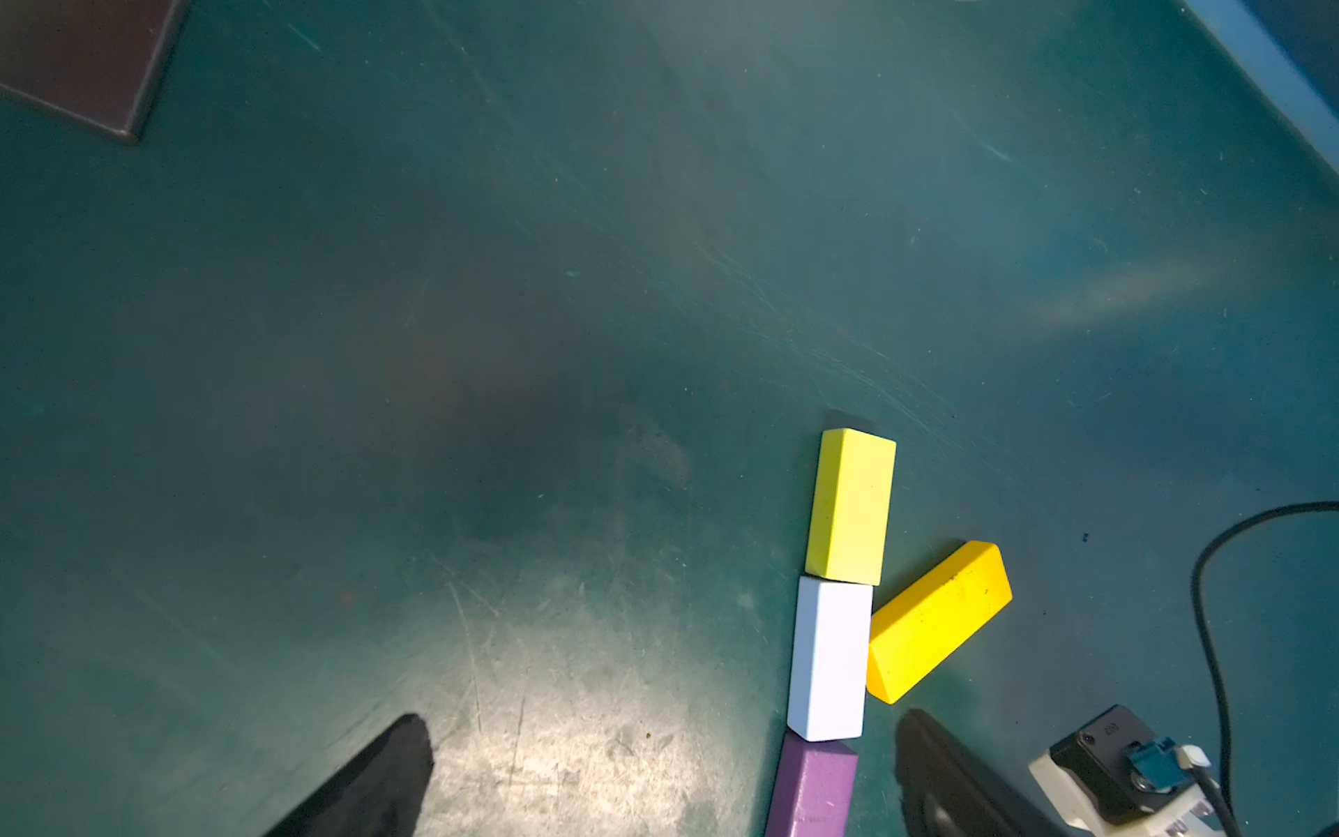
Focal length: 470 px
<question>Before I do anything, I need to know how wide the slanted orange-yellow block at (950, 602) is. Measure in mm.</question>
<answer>35 mm</answer>
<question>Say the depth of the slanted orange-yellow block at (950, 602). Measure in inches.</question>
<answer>8.6 in</answer>
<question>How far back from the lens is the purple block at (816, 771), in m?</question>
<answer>0.187 m</answer>
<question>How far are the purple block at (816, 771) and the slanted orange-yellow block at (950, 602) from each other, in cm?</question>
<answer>9.6 cm</answer>
